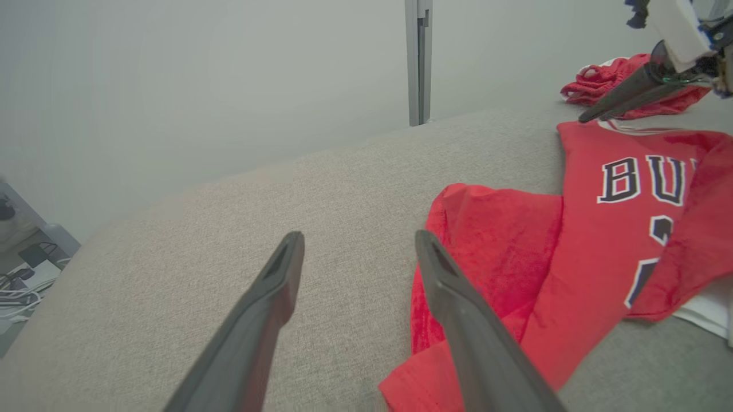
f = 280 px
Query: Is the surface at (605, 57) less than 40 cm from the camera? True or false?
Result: false
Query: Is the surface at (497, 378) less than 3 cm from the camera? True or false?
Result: false
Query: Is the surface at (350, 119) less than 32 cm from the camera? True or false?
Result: false
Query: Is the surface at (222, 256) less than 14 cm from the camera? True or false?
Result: false
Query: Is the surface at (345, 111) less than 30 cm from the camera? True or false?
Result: false
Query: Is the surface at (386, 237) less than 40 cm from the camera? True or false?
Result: true
